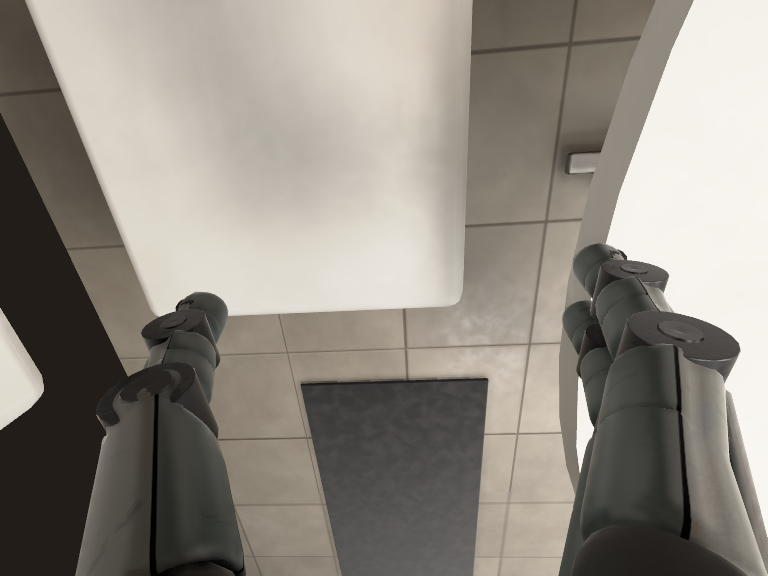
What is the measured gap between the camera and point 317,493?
1.411 meters

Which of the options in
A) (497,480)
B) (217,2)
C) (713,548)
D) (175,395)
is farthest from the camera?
(497,480)

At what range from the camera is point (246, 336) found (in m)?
1.092

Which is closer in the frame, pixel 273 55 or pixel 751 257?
pixel 751 257

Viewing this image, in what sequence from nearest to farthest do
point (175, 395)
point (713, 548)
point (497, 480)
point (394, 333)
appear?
point (713, 548)
point (175, 395)
point (394, 333)
point (497, 480)

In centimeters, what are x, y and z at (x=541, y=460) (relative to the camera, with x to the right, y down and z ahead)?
(61.3, 67.1, 128.1)

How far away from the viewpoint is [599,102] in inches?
30.76

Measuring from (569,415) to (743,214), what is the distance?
0.464ft

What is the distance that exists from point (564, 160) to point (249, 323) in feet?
3.364

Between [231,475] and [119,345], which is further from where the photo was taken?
[231,475]

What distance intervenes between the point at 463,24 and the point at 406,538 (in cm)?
182.0

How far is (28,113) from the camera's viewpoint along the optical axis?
2.743ft

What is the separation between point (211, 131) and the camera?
387 mm

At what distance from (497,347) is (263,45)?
0.989m

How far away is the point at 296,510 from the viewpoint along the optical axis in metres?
1.465

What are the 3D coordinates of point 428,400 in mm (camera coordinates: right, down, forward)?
(156, 395, 1155)

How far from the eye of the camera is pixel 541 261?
0.949 m

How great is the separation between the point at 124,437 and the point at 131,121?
463 mm

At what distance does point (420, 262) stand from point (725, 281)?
1.008ft

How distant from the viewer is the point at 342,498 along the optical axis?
1.393m

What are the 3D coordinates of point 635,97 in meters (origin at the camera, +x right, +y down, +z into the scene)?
(0.110, -0.083, 0.144)

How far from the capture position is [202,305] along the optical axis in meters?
0.119
